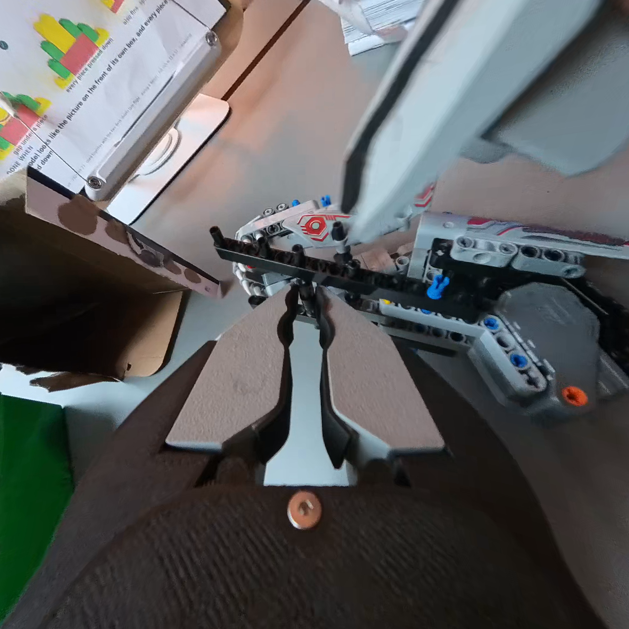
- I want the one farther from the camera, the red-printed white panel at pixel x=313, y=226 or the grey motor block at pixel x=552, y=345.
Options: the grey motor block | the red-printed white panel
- the red-printed white panel
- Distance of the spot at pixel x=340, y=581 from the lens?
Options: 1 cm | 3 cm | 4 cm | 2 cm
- 4 cm
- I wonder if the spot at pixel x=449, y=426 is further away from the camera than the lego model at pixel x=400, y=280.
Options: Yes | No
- No
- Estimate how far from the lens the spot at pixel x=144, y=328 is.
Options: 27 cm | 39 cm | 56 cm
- 27 cm
